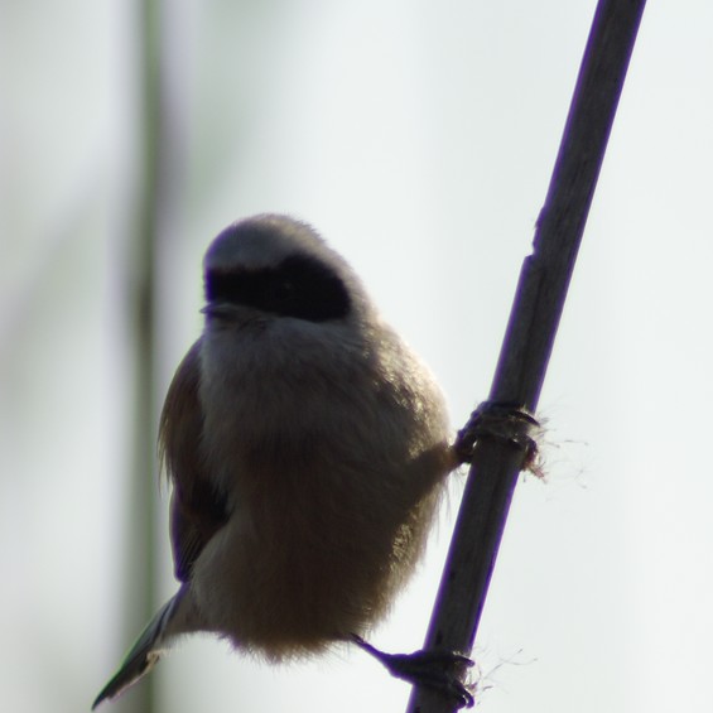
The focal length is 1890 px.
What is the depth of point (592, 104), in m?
0.25
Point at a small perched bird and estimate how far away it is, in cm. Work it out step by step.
Position in the image: (293, 453)
Edges: (274, 658), (312, 230)
Apparent size = sqrt((312 - 274)**2 + (658 - 230)**2) = 430 px
Actual size ~ 7.0 cm
Depth = focal length * actual size / apparent size = 1890 * 7.0 / 430 = 30.8 cm
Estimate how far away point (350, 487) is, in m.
0.30
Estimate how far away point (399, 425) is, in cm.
29.9
